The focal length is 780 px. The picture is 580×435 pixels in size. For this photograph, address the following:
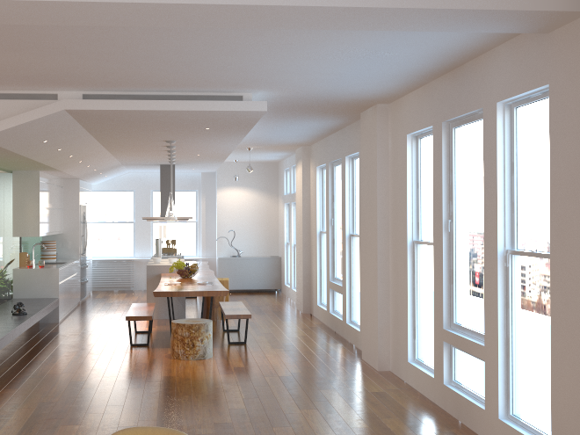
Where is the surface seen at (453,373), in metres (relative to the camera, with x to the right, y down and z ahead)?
(1.32, 1.25, 6.37)

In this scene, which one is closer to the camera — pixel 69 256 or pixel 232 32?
pixel 232 32

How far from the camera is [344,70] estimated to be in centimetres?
610

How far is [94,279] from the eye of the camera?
649 inches

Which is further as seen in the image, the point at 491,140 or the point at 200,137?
the point at 200,137

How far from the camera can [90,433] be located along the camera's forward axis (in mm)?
5599

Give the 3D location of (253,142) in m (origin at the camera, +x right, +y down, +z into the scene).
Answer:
(-0.56, -1.15, 11.97)

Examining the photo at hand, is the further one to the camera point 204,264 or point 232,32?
point 204,264

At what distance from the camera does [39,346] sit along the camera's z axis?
9.33 metres

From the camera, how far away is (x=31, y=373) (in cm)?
775

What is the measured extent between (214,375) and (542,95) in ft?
14.1

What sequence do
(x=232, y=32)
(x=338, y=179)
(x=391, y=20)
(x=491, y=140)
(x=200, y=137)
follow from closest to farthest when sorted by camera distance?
1. (x=391, y=20)
2. (x=232, y=32)
3. (x=491, y=140)
4. (x=200, y=137)
5. (x=338, y=179)

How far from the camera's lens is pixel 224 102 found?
698cm

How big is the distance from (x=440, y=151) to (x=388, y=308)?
2128 millimetres

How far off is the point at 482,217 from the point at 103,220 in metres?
12.2

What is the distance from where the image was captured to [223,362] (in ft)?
27.5

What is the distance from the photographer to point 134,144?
399 inches

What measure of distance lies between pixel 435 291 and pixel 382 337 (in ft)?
5.00

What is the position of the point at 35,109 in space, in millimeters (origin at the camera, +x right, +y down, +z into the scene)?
(-2237, -951, 6739)

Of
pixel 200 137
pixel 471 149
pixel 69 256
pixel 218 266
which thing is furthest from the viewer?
pixel 218 266

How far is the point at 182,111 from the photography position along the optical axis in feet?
22.9

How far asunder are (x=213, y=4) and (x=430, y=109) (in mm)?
3247

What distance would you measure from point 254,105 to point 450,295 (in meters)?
2.39
